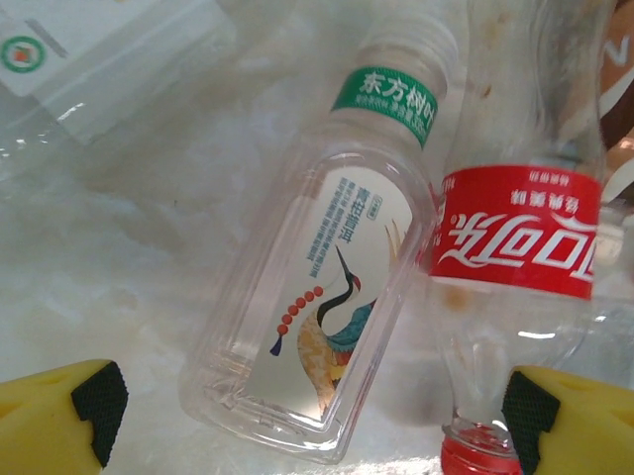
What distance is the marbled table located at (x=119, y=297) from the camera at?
approx. 15.8 centimeters
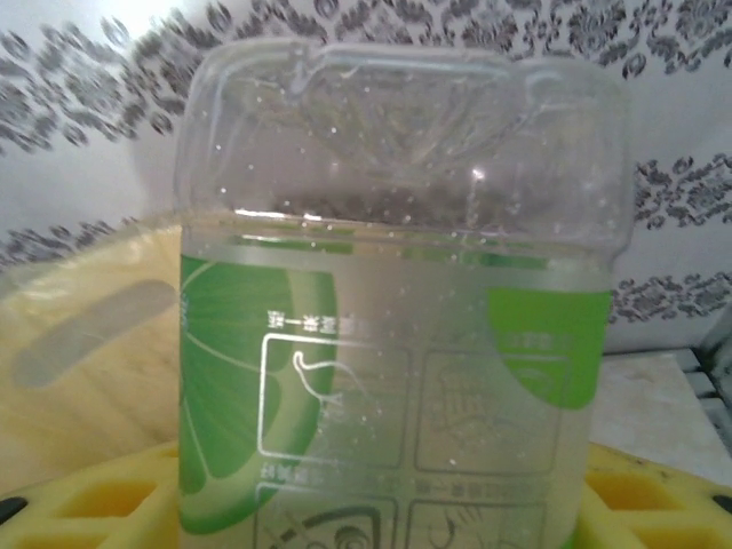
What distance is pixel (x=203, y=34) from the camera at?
approx. 25.1 centimeters
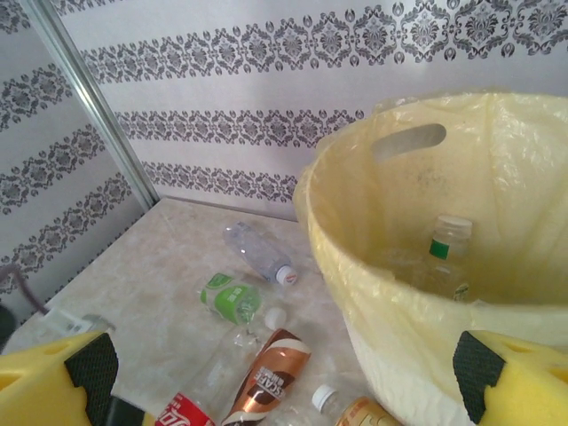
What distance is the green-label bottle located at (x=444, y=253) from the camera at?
approx. 41.5 centimeters
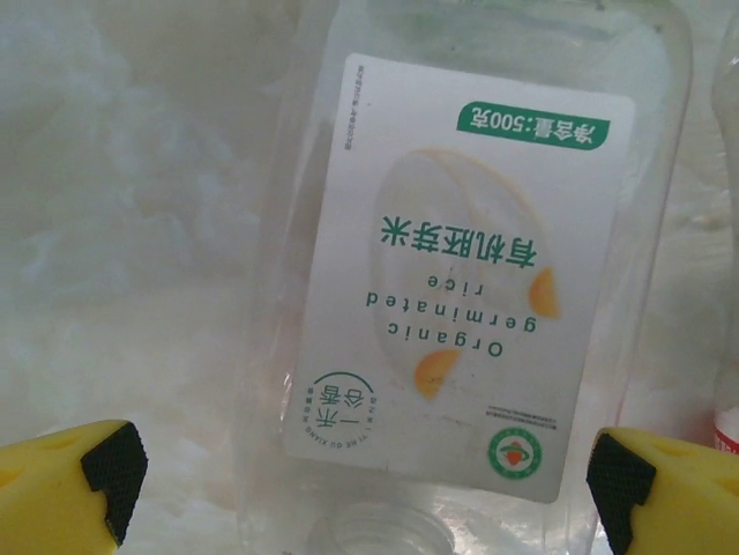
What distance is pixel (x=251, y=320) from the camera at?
approx. 15.1 centimeters
